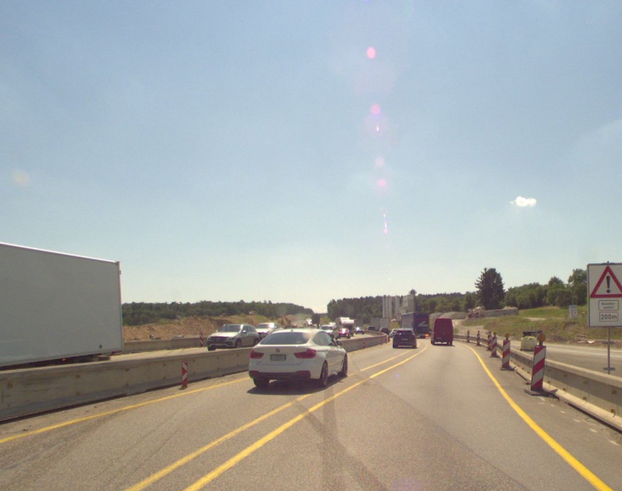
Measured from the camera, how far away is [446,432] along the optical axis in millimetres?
6472

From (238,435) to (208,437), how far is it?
41 cm

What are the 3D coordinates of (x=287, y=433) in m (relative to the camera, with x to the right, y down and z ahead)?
(-0.31, 2.64, 6.86)

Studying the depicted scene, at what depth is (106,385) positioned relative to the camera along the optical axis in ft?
35.7

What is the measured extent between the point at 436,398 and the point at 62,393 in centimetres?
728

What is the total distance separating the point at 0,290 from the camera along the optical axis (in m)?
10.5

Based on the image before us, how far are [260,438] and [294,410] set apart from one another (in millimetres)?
2363

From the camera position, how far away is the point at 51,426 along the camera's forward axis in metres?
7.87

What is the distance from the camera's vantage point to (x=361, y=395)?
10.5 meters

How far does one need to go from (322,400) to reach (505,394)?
443cm

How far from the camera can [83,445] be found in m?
6.60

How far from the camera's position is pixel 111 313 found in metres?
13.5

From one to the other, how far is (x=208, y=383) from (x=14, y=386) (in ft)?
17.6

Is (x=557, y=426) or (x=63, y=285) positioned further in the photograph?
(x=63, y=285)

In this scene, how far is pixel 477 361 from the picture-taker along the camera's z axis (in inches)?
873

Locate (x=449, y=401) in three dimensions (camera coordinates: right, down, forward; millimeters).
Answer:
(2865, 3137, 9430)

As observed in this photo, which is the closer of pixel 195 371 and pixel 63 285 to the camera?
pixel 63 285

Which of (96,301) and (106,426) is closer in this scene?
(106,426)

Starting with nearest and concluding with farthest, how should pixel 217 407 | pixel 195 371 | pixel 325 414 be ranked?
1. pixel 325 414
2. pixel 217 407
3. pixel 195 371

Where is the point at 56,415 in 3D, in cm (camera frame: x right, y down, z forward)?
(-425, 291, 886)

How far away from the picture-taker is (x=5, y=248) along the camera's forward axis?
10.6 metres

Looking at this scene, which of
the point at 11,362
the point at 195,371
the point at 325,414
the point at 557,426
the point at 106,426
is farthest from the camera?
the point at 195,371

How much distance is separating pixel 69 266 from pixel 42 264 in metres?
0.83
